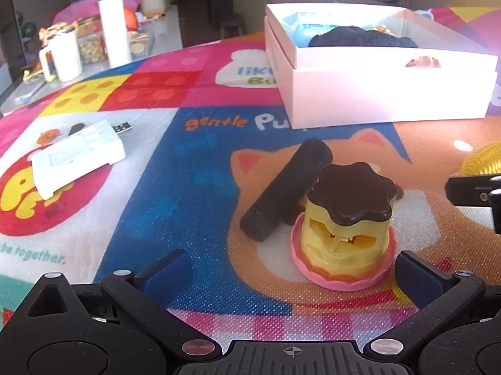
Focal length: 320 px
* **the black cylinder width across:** 1.9cm
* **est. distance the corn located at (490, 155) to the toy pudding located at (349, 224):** 11.4cm
